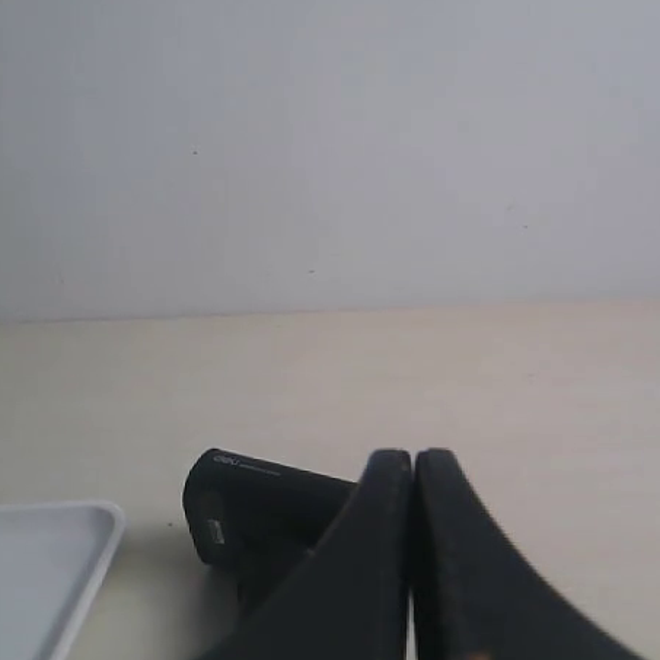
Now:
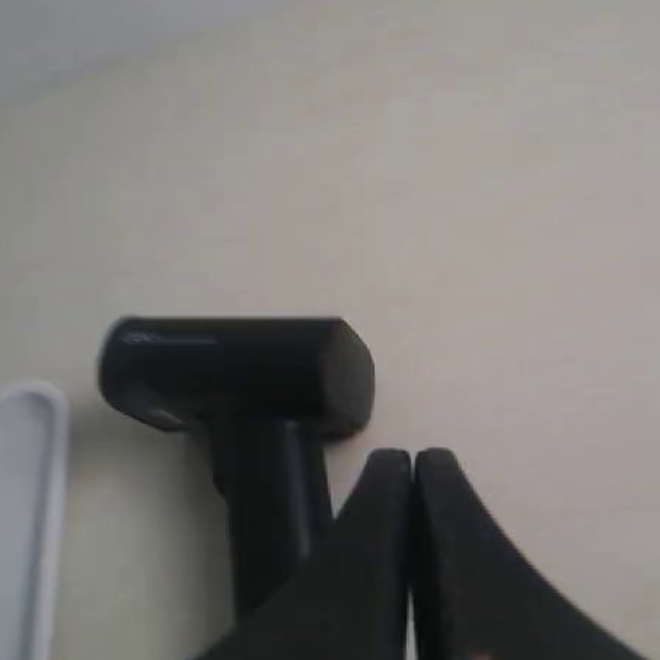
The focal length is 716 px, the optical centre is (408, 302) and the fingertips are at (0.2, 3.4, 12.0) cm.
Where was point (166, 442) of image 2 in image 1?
[194, 572]
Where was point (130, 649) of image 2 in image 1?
out of view
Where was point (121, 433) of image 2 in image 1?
[159, 558]
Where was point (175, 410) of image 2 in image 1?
[226, 529]
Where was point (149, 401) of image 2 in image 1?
[214, 512]
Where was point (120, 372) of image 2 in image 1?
[202, 481]
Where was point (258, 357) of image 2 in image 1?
[308, 489]
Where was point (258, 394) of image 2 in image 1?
[298, 516]
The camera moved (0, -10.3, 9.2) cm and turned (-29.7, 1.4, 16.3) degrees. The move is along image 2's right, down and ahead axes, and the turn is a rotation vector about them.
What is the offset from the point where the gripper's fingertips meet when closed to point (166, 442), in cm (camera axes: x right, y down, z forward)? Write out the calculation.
Same point in image 1: (194, 572)
Lens distortion: small
Without the rotation = (194, 572) rotated by (29.7, -1.4, -16.3) degrees = (219, 242)
Shift in y = 242 - 442 = -200 px
Pixels from centre = 242 - 302 = -60 px
Depth = (focal length * move down - pixels from centre * move ahead) / shift = (716 * (-10.3) - (-60) * 9.2) / (-200) = (-7374.8 - (-552)) / (-200) = -6822.8 / (-200) = 34.1 cm
Right of the camera = (x - centre x) * depth / focal length = (166 - 408) * 34.1 / 716 = -11.5 cm
Down from the camera = (y - centre y) * depth / focal length = (442 - 302) * 34.1 / 716 = 6.7 cm
Offset = (right, down, depth) - fingertips = (-11.5, 6.7, 34.1) - (0.2, 3.4, 12.0) = (-11.7, 3.3, 22.1) cm
Would closing now pinch that exact spot? no
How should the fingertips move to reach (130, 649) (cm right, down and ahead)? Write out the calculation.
Same point in image 1: out of view, so can't triangulate
Depth: about 28.5 cm
Right of the camera: about -10.9 cm
Down from the camera: about 13.6 cm
Offset = (right, down, depth) - fingertips = (-10.9, 13.6, 28.5) - (0.2, 3.4, 12.0) = (-11.1, 10.2, 16.5) cm
Would closing now pinch that exact spot? no
